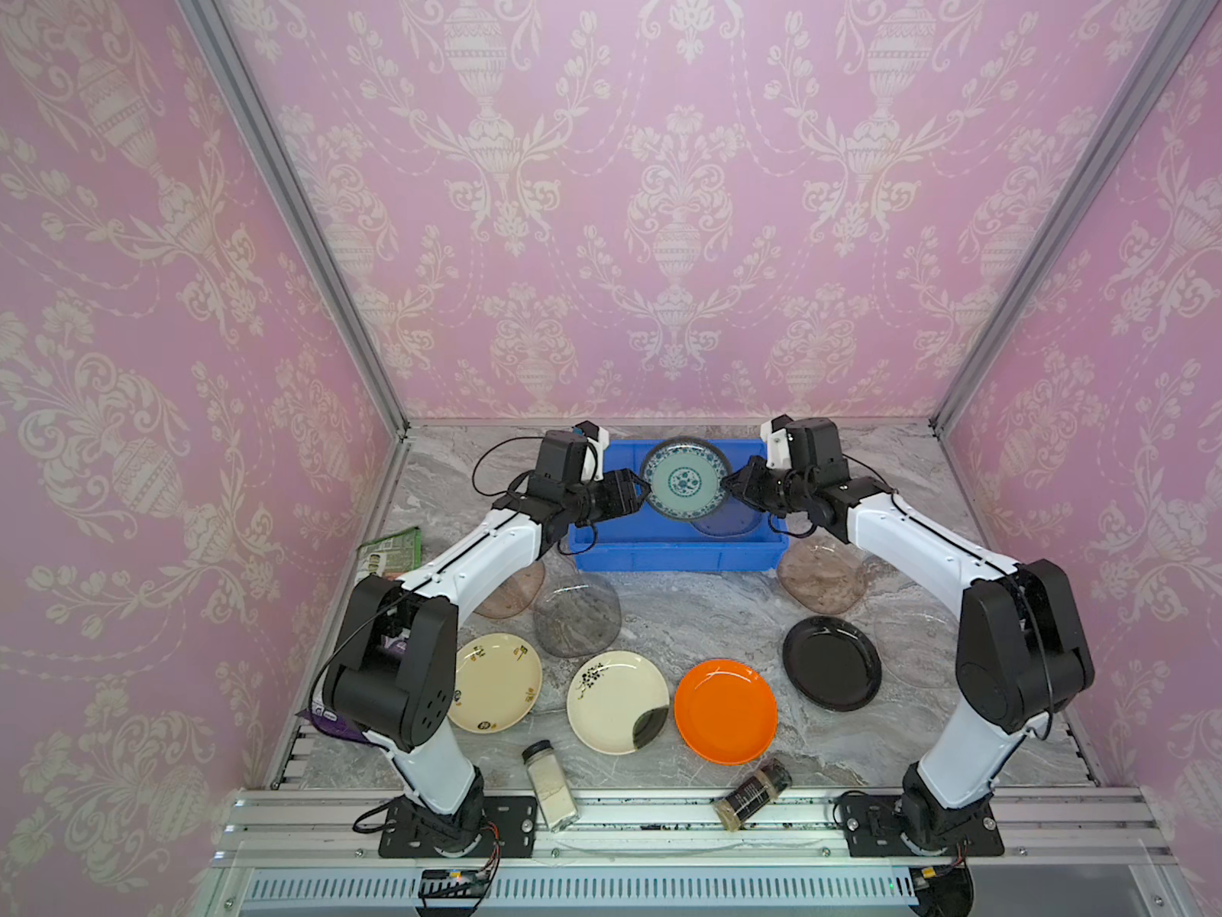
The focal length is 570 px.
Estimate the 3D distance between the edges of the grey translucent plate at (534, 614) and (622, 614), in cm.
14.8
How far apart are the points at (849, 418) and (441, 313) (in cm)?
88.7
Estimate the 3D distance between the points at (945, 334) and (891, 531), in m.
0.679
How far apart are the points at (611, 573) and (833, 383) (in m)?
0.617
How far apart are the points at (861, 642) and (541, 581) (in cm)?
53.2
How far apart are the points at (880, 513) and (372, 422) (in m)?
1.004
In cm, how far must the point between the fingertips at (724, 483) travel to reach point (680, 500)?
7.6
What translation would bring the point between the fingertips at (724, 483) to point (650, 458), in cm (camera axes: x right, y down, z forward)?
-12.0, -4.0, 2.0
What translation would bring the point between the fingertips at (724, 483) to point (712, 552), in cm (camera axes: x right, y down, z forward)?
-1.1, 12.0, 5.8
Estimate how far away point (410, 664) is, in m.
0.471
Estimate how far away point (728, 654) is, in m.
0.912
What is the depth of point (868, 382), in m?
1.195
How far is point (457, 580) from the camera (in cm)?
52.7
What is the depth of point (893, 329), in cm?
108.8
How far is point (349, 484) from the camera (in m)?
1.099
